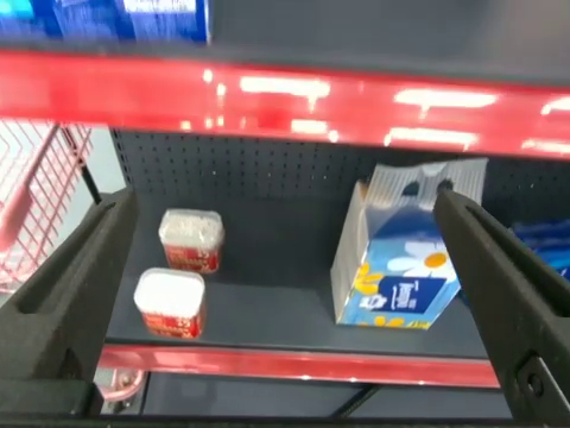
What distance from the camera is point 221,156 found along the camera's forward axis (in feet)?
2.156

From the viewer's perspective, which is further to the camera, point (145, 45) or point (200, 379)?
point (200, 379)

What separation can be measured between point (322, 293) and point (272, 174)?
221mm

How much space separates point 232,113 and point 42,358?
0.178 m

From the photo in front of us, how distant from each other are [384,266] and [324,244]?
21.3 cm

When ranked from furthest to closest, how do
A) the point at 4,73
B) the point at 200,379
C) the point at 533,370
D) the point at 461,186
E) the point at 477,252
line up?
the point at 200,379, the point at 461,186, the point at 4,73, the point at 477,252, the point at 533,370

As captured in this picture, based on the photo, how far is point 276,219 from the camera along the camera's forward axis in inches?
27.28

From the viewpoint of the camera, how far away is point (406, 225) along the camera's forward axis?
0.441m

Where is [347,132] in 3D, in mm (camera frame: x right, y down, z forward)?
(36, -48, 230)

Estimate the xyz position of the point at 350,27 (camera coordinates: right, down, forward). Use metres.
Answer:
(0.042, -0.120, 0.254)

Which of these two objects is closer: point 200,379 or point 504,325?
point 504,325

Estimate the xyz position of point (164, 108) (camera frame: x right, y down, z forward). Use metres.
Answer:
(-0.069, -0.061, 0.220)

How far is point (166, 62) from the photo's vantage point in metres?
0.210

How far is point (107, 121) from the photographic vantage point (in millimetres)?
222

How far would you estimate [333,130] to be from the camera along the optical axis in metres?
0.228

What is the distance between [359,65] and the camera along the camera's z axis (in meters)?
0.224

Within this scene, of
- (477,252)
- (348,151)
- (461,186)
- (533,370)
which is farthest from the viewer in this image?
(348,151)

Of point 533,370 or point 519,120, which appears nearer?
point 533,370

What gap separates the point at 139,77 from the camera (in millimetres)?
213

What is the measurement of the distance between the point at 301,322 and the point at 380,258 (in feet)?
0.604

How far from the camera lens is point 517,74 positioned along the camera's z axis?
0.234 m

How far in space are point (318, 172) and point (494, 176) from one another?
0.305 m

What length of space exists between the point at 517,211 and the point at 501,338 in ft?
2.526
